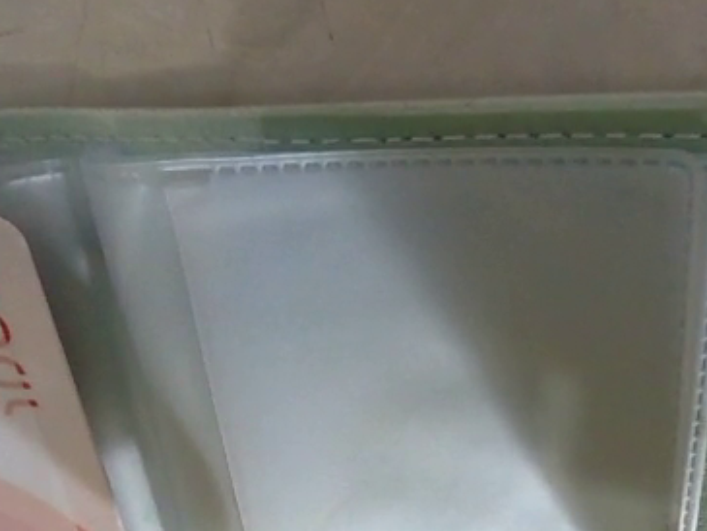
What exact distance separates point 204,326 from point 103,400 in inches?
0.65

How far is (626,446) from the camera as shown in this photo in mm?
81

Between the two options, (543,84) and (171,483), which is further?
(171,483)

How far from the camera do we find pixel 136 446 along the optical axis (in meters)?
0.097

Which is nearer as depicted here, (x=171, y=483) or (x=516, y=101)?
(x=516, y=101)

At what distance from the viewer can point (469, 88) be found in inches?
3.03

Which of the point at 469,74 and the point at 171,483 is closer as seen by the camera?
the point at 469,74

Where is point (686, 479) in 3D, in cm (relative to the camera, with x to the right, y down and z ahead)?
(3.7, 2.4, 8.0)

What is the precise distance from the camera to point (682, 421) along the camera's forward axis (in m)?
0.078

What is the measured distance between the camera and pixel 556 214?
2.94 inches

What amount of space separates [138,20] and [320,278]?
0.108 feet

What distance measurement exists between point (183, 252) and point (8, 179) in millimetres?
20

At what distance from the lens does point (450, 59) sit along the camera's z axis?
7.6 centimetres

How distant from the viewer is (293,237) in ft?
0.270

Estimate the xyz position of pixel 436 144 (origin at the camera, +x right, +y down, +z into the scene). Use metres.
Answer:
(0.008, -0.012, 0.076)

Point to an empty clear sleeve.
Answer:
(432, 407)

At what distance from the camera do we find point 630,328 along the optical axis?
76 mm

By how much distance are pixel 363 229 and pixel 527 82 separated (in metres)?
0.022
